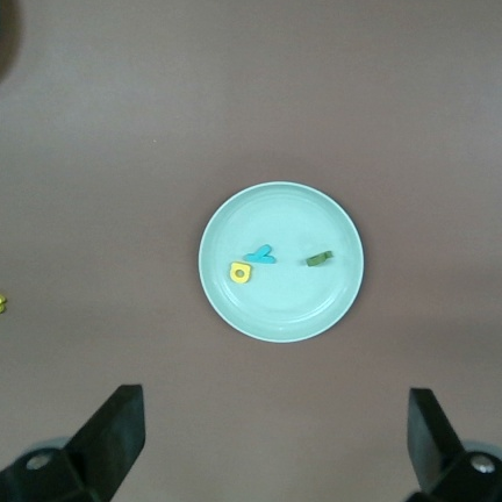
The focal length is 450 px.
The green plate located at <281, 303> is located 16.1 inches from the end effector's fingertips.
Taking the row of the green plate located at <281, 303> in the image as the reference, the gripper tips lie below it.
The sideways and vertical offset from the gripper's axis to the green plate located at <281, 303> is 0.8 inches left and 3.0 inches down.
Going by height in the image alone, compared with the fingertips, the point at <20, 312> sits higher.
